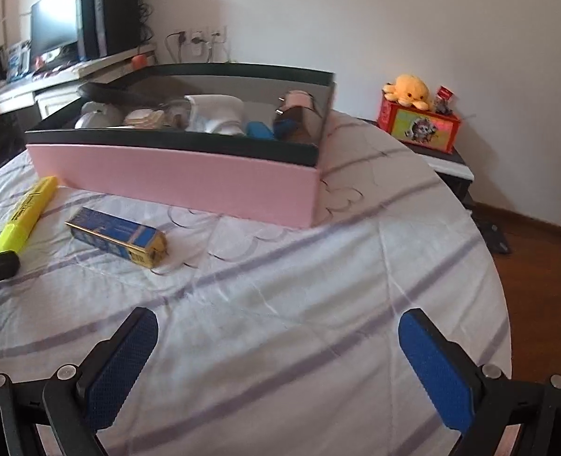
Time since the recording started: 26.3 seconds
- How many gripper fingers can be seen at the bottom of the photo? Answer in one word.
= Two
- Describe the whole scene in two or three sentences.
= A table covered with a pale, striped cloth holds a large open box full of assorted items, with a small blue and gold box and a yellow object nearby. Two dark gripper fingers with blue inner faces reach in from the bottom corners. In the background are a plain wall, a desk with a monitor, and an orange plush toy sitting on a red box.
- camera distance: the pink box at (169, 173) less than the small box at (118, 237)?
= No.
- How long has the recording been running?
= 26.3 seconds
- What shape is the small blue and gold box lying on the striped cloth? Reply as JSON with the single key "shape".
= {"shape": "rectangular"}
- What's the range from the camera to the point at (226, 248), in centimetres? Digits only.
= 17.2
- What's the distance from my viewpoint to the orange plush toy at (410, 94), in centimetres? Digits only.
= 95.4
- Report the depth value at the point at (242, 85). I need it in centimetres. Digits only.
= 35.5
